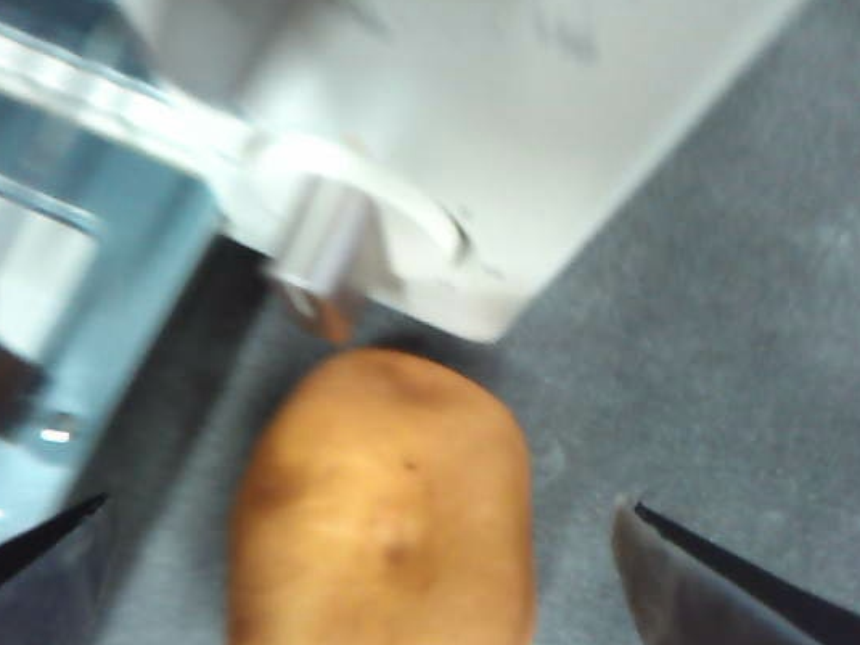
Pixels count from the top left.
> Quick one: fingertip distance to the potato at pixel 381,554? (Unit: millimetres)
9
